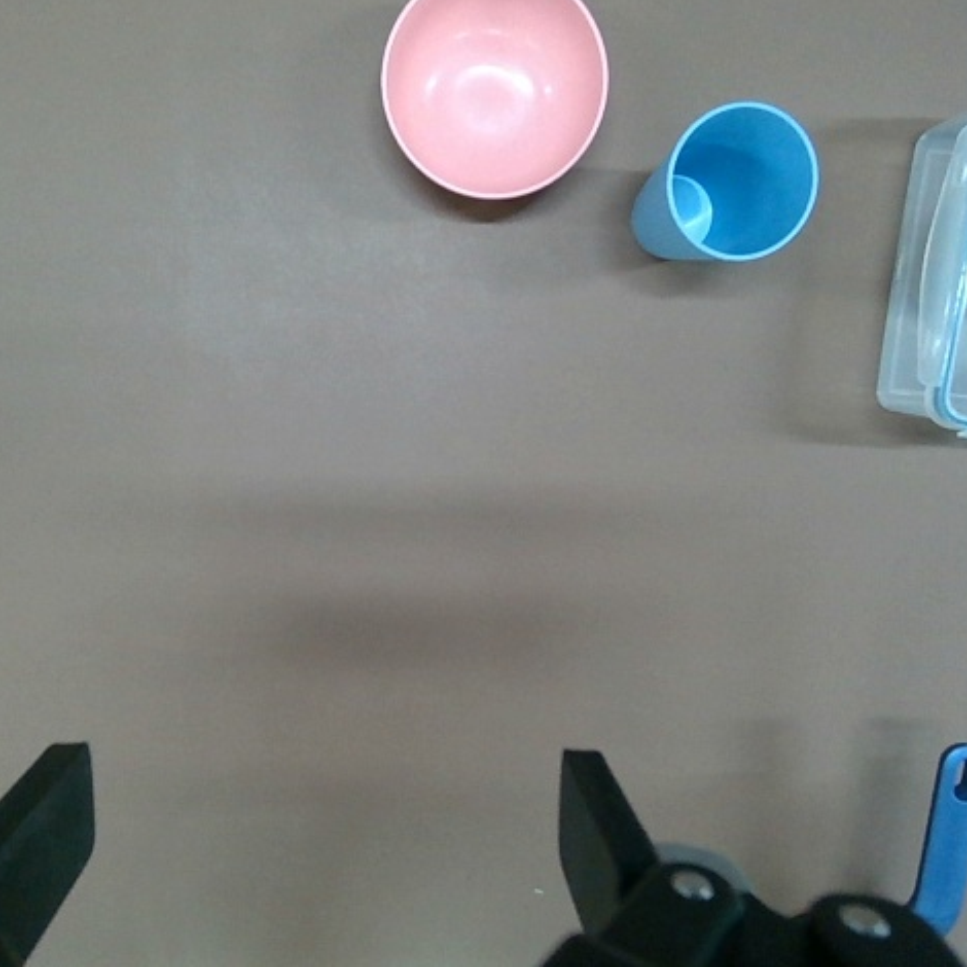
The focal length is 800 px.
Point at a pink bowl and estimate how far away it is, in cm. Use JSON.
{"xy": [496, 66], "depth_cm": 50.2}
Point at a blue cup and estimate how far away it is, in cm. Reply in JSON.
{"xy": [735, 190], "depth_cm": 49.6}
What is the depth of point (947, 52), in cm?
51.8
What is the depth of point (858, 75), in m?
0.520
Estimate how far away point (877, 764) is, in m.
0.586
